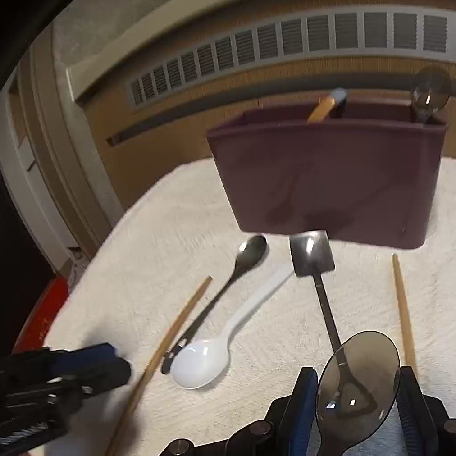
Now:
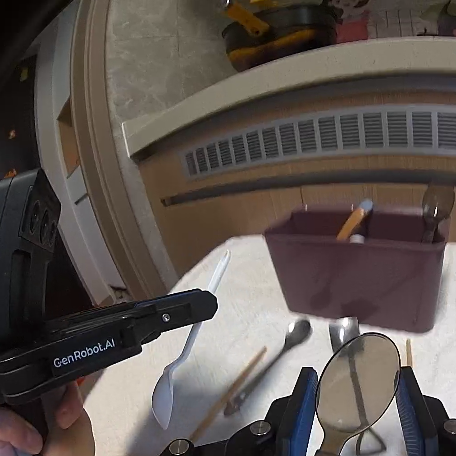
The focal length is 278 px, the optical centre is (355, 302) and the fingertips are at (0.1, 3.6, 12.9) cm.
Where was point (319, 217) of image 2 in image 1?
[277, 112]
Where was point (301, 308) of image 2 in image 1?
[256, 226]
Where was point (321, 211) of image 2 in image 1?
[280, 106]
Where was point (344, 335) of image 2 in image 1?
[310, 254]
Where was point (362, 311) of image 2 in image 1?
[333, 224]
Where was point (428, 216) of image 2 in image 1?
[418, 105]
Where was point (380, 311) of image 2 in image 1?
[356, 223]
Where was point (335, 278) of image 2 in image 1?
[298, 186]
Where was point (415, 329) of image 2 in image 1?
[403, 244]
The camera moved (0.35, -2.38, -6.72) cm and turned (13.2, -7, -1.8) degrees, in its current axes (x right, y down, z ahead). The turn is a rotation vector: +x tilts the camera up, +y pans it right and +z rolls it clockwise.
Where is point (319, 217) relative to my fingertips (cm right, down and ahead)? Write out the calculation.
In image 1: (277, 112)
Lens distortion: too large to triangulate
Depth by eye ≈ 32.2 cm
Right of the camera ≈ -4.4 cm
Down from the camera ≈ -10.3 cm
Offset = (right, down, depth) - fingertips = (-4.4, -10.3, 32.2) - (0.1, 3.6, 12.9) = (-4.5, -13.9, 19.3) cm
Between the fingers? no
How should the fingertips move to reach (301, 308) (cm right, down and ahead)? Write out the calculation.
In image 1: (256, 226)
Lens distortion: too large to triangulate
Depth by eye ≈ 32.6 cm
Right of the camera = (x - centre x) * depth / focal length = (301 - 355) * 32.6 / 278 = -6.3 cm
Down from the camera = (y - centre y) * depth / focal length = (308 - 302) * 32.6 / 278 = 0.7 cm
Offset = (right, down, depth) - fingertips = (-6.3, 0.7, 32.6) - (0.1, 3.6, 12.9) = (-6.4, -2.9, 19.7) cm
Between the fingers? no
